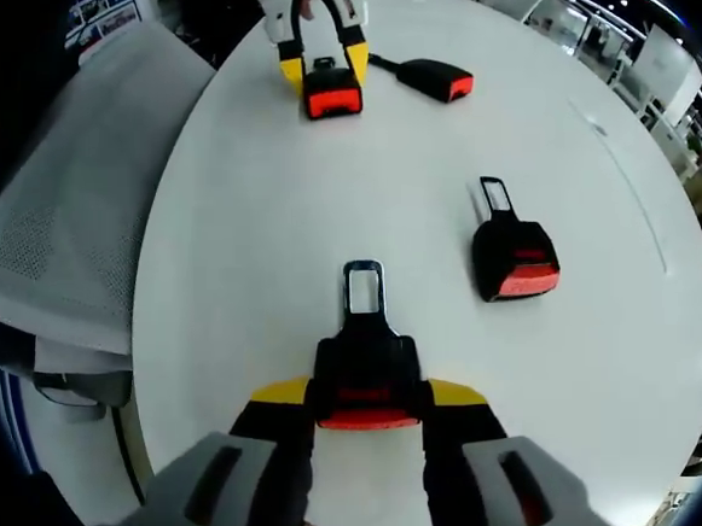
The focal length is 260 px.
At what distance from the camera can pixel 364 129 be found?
0.653ft

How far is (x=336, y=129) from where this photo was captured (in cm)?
20.1

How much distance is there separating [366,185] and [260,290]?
0.10 m

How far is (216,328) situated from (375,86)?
0.27 metres

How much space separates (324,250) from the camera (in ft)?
0.52

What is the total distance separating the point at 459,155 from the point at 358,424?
0.666 ft

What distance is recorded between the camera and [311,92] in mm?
179

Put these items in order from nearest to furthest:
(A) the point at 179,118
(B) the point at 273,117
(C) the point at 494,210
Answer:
1. (C) the point at 494,210
2. (B) the point at 273,117
3. (A) the point at 179,118

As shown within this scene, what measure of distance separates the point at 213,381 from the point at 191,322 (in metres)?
0.04

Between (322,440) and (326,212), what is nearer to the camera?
(322,440)

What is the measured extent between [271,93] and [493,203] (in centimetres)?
25.9

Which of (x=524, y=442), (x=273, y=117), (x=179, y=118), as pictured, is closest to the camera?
(x=524, y=442)

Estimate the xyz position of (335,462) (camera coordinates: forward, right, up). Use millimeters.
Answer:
(110, -10, -111)

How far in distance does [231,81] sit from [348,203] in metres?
0.29

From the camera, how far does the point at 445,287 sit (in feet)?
0.48

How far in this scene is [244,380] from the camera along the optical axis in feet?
0.42

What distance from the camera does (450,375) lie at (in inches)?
4.94

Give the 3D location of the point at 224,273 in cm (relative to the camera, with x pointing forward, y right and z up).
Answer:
(15.6, -8.4, -0.6)

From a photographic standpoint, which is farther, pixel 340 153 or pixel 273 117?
pixel 273 117

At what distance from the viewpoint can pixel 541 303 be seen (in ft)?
0.45

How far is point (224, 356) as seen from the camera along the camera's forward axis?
13.5 cm

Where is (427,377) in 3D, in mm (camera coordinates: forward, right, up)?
(126, 42, -63)

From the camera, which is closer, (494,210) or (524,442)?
(524,442)
